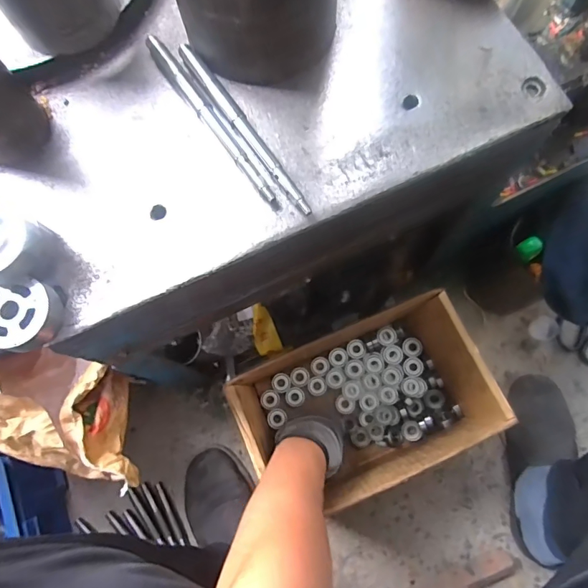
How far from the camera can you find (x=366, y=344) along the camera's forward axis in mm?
688

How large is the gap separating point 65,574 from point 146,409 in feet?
1.489

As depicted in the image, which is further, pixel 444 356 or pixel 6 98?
pixel 444 356

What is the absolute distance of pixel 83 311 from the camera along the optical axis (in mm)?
321

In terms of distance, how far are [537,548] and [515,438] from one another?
0.474 feet

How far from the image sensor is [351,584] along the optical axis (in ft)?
2.096

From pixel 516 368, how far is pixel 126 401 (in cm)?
62.2

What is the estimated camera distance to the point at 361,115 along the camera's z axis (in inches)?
14.00

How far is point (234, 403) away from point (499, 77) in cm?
43.2

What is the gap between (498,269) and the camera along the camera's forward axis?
2.438 feet

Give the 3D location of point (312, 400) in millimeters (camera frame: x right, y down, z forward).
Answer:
(30, 173, 698)

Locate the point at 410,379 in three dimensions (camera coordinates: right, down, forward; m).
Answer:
(0.185, 0.136, 0.682)

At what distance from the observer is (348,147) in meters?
0.348

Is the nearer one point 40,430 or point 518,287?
point 40,430

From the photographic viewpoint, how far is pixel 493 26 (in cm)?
37.4

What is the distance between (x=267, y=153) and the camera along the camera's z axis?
0.338 metres

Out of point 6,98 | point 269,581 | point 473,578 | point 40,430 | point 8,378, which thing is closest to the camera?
point 269,581

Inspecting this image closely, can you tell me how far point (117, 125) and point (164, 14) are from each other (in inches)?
4.61

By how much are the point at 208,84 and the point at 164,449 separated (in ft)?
1.850

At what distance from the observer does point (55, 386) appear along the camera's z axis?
1.809 feet

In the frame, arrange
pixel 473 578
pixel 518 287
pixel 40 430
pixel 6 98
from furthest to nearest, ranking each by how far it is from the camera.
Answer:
pixel 518 287
pixel 473 578
pixel 40 430
pixel 6 98

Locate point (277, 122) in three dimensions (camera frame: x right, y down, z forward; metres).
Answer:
(-0.013, -0.140, 0.352)

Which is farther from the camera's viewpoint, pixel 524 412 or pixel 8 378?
pixel 524 412
